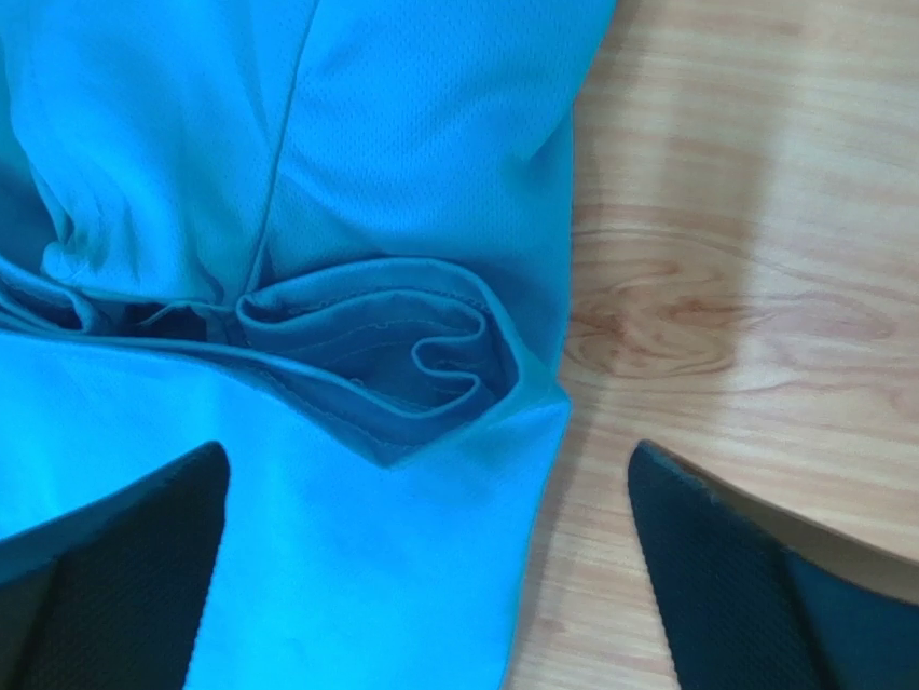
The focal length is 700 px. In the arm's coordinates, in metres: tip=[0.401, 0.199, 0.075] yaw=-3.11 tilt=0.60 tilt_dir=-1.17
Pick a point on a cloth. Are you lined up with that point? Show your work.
Cloth: at (201, 235)
Where the gripper would land if lowered straight down: (450, 416)
Error right in the image ≈ -0.068 m
Error up in the image ≈ 0.040 m
Image right, in the arm's axes = (cos(yaw), sin(yaw)) = (cos(-3.11), sin(-3.11)) = (-1.000, -0.032)
Image up, in the arm's axes = (-sin(yaw), cos(yaw)) = (0.032, -1.000)
Move = error right × image right + error up × image up = -0.068 × (-1.000, -0.032) + 0.040 × (0.032, -1.000) = (0.069, -0.038) m
New position = tip + move = (0.401, 0.199) + (0.069, -0.038) = (0.470, 0.161) m
Distance to move = √(0.069² + (-0.038)²) = 0.079 m
Lined up (within 0.02 m)? 0.079 ≥ 0.02, so no
